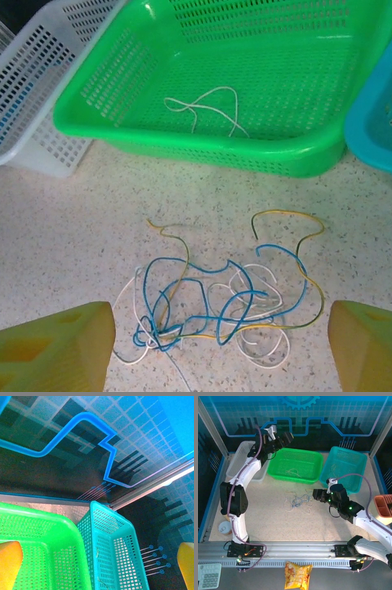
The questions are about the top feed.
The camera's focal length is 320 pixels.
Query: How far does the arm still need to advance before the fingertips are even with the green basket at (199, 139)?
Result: 0.187 m.
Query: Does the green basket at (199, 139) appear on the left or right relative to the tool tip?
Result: Left.
